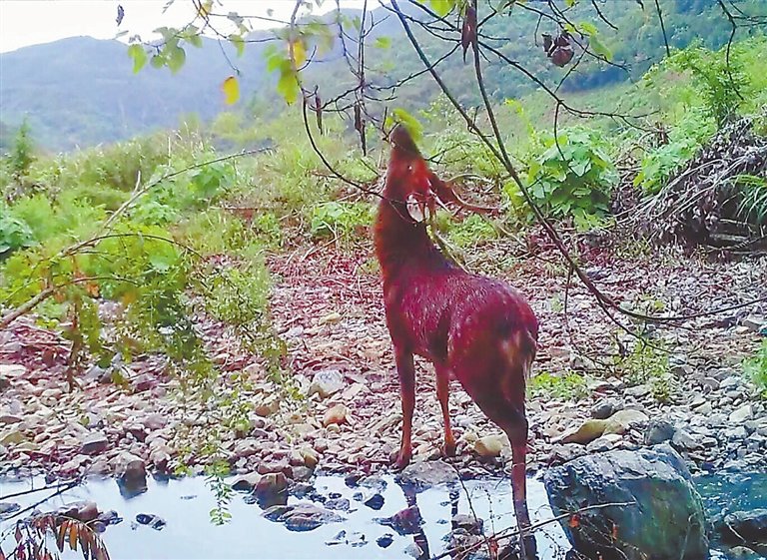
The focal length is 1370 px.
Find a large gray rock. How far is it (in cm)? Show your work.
Position in the image: (637, 522)
Opposite edges: (545, 486), (705, 522)
Apparent span = sqrt((705 - 545)**2 + (522 - 486)**2) = 164 px
Real span ~ 58.6 cm
Distance from the camera = focal length * real span / apparent span = 1370 * 58.6 / 164 = 489.5 cm
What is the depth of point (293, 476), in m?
5.647
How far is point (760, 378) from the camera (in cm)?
597.4
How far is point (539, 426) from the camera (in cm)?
592.7
